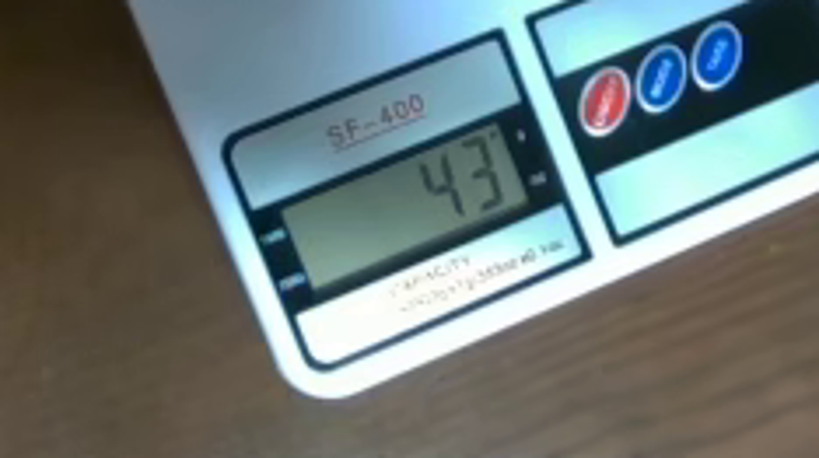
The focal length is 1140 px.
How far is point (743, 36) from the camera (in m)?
0.261
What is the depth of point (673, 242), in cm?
25.7
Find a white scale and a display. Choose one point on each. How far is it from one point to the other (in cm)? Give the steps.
White scale: pixel (491, 120), depth ≈ 25.3 cm
Display: pixel (442, 190), depth ≈ 25.1 cm
Difference across the image ≈ 1.9 cm
Depth difference = 25.3 - 25.1 = 0.2 cm
Straight-line distance = sqrt(difference across the image^2 + depth difference^2) = sqrt(1.9^2 + 0.2^2) = 1.9 cm
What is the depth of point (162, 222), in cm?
26.2
